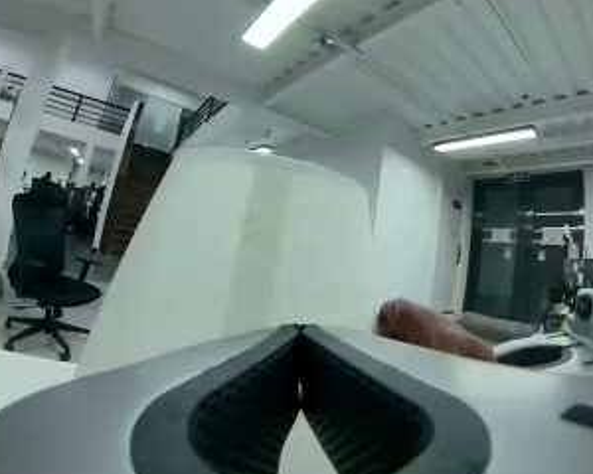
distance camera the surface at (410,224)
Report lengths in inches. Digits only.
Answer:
146.1
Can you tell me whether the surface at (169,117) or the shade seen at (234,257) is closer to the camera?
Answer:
shade seen at (234,257)
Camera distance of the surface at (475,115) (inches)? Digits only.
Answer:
121.5
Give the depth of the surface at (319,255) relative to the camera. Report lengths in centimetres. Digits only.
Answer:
15.6
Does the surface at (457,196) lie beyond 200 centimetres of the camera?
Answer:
yes
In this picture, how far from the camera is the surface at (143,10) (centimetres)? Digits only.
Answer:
209.5
